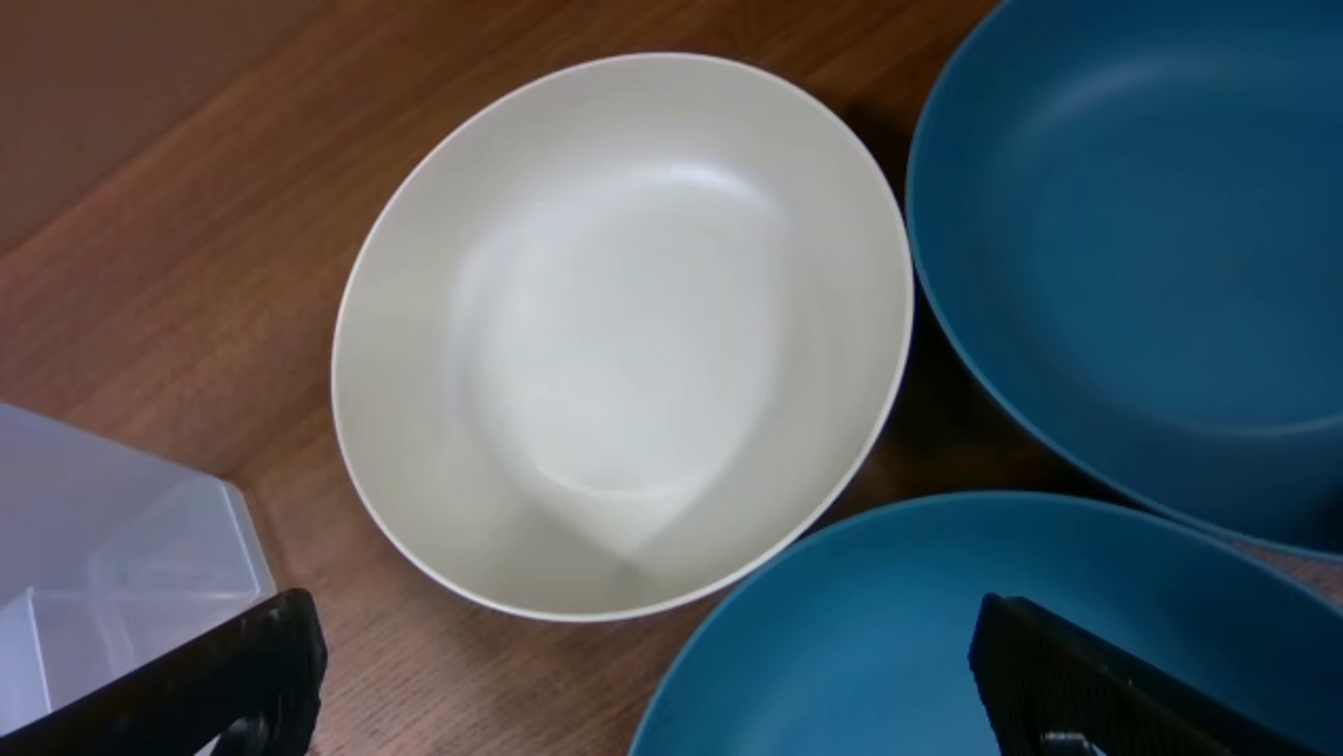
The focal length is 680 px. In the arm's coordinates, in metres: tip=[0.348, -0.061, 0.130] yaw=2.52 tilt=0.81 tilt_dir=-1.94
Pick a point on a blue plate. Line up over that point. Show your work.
Blue plate: pixel (823, 668)
Where the gripper would land: (757, 625)
Offset right in the image: about 0.016 m
Offset up in the image: about -0.012 m
Image right, in the arm's axes = (cos(yaw), sin(yaw)) = (cos(2.52), sin(2.52)) = (-0.813, 0.582)
Image up, in the arm's axes = (-sin(yaw), cos(yaw)) = (-0.582, -0.813)
Move = offset right * image right + offset up * image up = 0.016 * (-0.813, 0.582) + (-0.012) * (-0.582, -0.813) = (-0.006, 0.019) m
New position = tip + move = (0.348, -0.061) + (-0.006, 0.019) = (0.342, -0.042) m
Length of the move = sqrt((-0.006)^2 + 0.019^2) = 0.01992 m
Lined up to begin with (within 0.02 m)? 0.01992 < 0.02, so yes
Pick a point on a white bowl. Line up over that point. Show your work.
White bowl: pixel (626, 307)
Where the gripper would land: (757, 625)
Offset right in the image: about -0.055 m
Offset up in the image: about 0.121 m
Image right, in the arm's axes = (cos(yaw), sin(yaw)) = (cos(2.52), sin(2.52)) = (-0.813, 0.582)
Image up, in the arm's axes = (-sin(yaw), cos(yaw)) = (-0.582, -0.813)
Move = offset right * image right + offset up * image up = -0.055 * (-0.813, 0.582) + 0.121 * (-0.582, -0.813) = (-0.026, -0.130) m
New position = tip + move = (0.348, -0.061) + (-0.026, -0.130) = (0.322, -0.191) m
Length of the move = sqrt((-0.026)^2 + (-0.130)^2) = 0.133 m
Lined up to begin with (within 0.02 m)? 0.133 >= 0.02, so no
